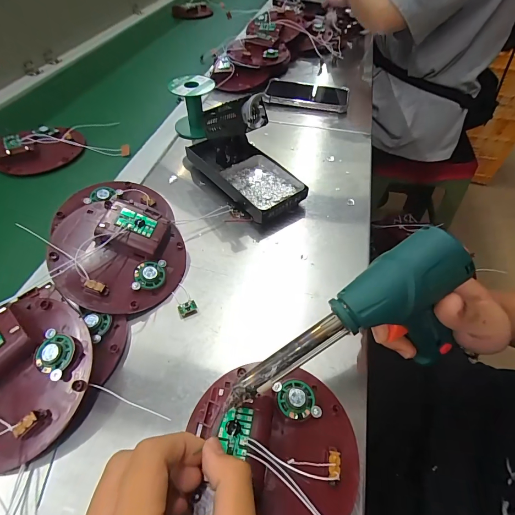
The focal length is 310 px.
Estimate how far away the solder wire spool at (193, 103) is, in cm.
48.7
